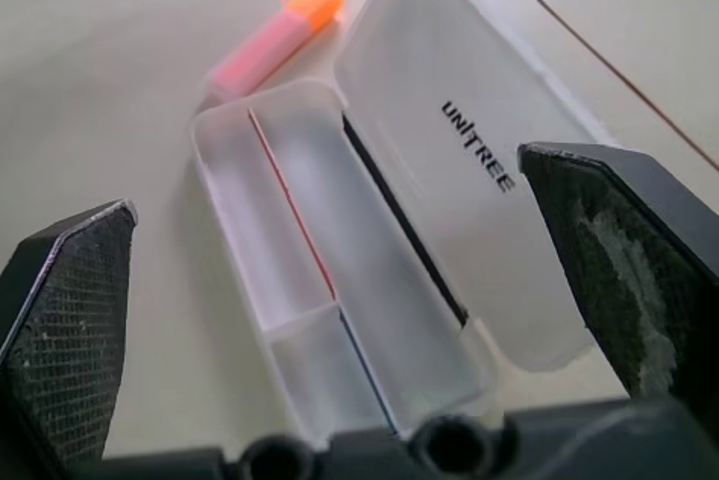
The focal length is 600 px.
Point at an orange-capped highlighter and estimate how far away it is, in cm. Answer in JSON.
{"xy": [313, 6], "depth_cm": 38.1}
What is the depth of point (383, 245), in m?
0.296
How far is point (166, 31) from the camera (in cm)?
39.7
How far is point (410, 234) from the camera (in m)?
0.292
